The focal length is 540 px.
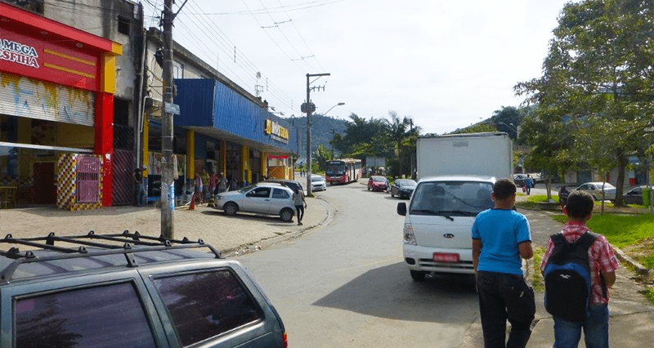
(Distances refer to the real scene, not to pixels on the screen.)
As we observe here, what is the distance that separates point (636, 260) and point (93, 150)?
1642 cm

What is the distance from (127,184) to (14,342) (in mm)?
19008

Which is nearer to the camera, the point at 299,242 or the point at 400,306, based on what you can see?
the point at 400,306

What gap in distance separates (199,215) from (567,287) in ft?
59.2

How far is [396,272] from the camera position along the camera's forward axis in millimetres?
10781

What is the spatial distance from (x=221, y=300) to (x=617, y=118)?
9904 millimetres

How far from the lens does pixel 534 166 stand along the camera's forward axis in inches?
1247

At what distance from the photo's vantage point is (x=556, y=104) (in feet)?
51.8

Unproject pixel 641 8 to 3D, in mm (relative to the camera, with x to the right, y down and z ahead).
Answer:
(5637, -2969, 9711)

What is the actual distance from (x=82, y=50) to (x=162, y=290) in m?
17.0

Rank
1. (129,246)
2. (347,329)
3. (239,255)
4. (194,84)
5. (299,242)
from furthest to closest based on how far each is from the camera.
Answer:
(194,84)
(299,242)
(239,255)
(347,329)
(129,246)

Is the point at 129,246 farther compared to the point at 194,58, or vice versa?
the point at 194,58

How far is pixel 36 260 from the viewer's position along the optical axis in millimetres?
2559

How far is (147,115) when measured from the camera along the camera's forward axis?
21.2 m

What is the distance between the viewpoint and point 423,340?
638 centimetres

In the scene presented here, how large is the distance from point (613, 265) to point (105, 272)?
3.56 metres

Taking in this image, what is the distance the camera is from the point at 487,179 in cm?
981

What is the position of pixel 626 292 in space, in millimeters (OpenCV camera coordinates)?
(4781, 1898, 8641)

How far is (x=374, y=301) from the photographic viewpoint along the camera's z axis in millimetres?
8242

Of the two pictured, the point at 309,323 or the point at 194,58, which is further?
the point at 194,58

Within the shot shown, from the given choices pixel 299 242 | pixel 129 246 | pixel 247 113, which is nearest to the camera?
pixel 129 246

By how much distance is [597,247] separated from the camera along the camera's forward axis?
13.5ft

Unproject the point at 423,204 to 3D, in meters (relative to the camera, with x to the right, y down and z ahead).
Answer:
(1.70, 0.54, 9.49)
